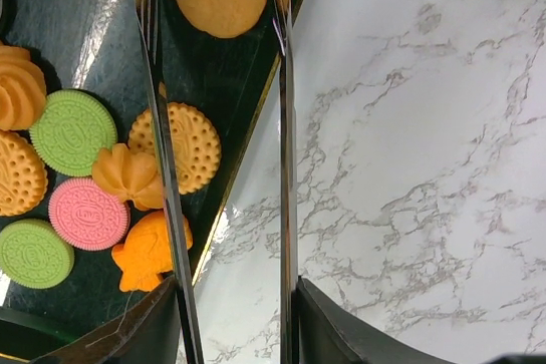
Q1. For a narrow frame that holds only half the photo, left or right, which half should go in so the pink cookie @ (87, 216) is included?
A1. left

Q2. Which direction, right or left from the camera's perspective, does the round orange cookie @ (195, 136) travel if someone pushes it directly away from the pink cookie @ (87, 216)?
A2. right

